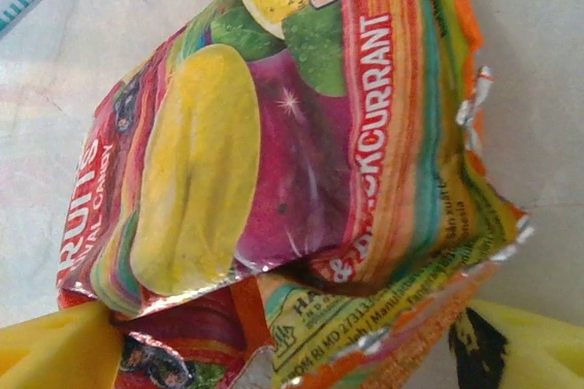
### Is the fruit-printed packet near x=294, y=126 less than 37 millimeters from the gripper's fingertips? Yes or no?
No

